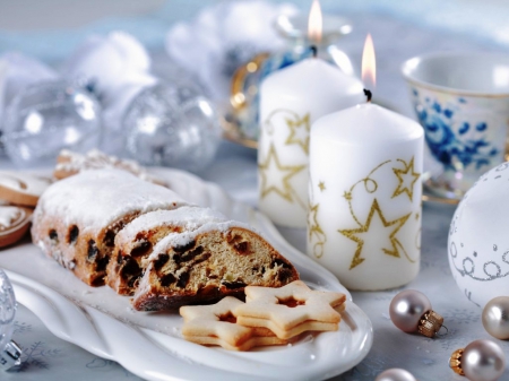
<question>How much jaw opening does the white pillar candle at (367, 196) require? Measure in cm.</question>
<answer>6.1cm.</answer>
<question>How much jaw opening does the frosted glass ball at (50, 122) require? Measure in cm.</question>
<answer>7.3cm.</answer>
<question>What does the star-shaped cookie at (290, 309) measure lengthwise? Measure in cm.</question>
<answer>5.2cm.</answer>
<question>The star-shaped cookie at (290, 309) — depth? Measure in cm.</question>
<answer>60.2cm.</answer>
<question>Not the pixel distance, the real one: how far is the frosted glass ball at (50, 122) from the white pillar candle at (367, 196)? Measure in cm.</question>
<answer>29.3cm.</answer>
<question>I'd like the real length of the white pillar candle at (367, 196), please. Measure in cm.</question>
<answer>10.3cm.</answer>
